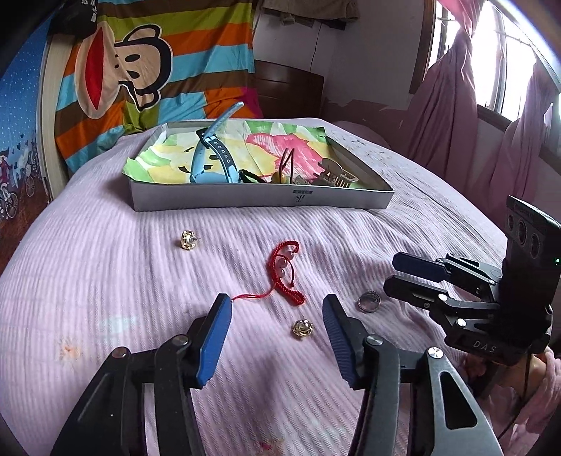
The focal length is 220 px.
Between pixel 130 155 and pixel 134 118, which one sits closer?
pixel 130 155

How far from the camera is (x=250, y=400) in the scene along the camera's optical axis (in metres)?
0.089

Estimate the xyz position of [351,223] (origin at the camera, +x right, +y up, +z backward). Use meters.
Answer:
(0.084, 0.023, -0.234)

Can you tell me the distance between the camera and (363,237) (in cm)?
22.4

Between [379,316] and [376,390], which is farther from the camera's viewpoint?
[379,316]

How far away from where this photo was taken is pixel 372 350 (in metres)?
0.069

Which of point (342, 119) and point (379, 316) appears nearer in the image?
point (379, 316)

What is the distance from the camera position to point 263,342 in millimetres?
122

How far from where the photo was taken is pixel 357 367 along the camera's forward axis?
2.56 inches

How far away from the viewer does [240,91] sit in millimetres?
1144

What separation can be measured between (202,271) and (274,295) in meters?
0.056

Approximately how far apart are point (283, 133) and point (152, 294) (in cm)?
39.9

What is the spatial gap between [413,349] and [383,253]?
4.22 inches

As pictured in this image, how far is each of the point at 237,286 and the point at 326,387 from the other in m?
0.092

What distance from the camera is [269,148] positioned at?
375 mm

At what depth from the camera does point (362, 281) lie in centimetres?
18.7

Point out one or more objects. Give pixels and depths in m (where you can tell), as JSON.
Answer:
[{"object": "striped monkey cloth", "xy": [147, 74]}, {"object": "red cord bracelet", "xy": [286, 274]}, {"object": "grey tray", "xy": [263, 200], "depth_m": 0.225}, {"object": "silver ring", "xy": [368, 302]}, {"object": "blue watch strap", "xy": [210, 158]}]

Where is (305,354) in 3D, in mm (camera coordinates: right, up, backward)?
(18, -70, -123)
